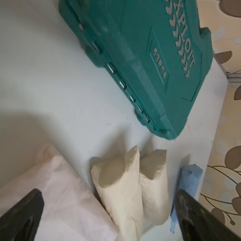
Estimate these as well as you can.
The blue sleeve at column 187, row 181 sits 39 centimeters from the gripper's fingertips.
